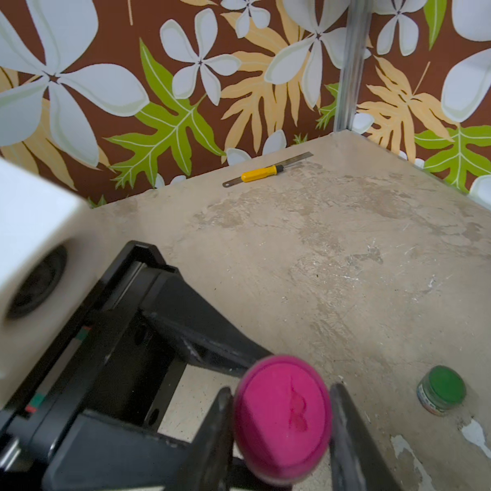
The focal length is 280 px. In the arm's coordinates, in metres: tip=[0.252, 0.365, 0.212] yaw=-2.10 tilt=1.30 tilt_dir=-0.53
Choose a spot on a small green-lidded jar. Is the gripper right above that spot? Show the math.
Small green-lidded jar: pixel (440, 387)
Spot straight below the gripper: (278, 402)
Gap right in the picture: about 0.149 m
Gap up in the picture: about 0.071 m
Picture right, in the arm's axes = (cos(yaw), sin(yaw)) = (cos(-2.10), sin(-2.10)) = (-0.505, -0.863)
Picture up, in the arm's axes = (-sin(yaw), cos(yaw)) = (0.863, -0.505)
Move = gap right * picture right + gap up * picture up = 0.149 * (-0.505, -0.863) + 0.071 * (0.863, -0.505) = (-0.014, -0.164) m
Goal = tip + move = (0.252, 0.365) + (-0.014, -0.164) = (0.238, 0.201) m
Distance to move = sqrt((-0.014)^2 + (-0.164)^2) = 0.165 m
Lined up (within 0.02 m)? 0.165 >= 0.02, so no
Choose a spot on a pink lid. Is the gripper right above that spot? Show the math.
Pink lid: pixel (282, 399)
Spot straight below the gripper: (278, 402)
Gap right in the picture: about 0.002 m
Gap up in the picture: about -0.003 m
Picture right, in the arm's axes = (cos(yaw), sin(yaw)) = (cos(-2.10), sin(-2.10)) = (-0.505, -0.863)
Picture up, in the arm's axes = (-sin(yaw), cos(yaw)) = (0.863, -0.505)
Move = gap right * picture right + gap up * picture up = 0.002 * (-0.505, -0.863) + (-0.003) * (0.863, -0.505) = (-0.004, 0.000) m
Goal = tip + move = (0.252, 0.365) + (-0.004, 0.000) = (0.248, 0.365) m
Distance to move = sqrt((-0.004)^2 + 0.000^2) = 0.004 m
Lined up (within 0.02 m)? 0.004 < 0.02, so yes
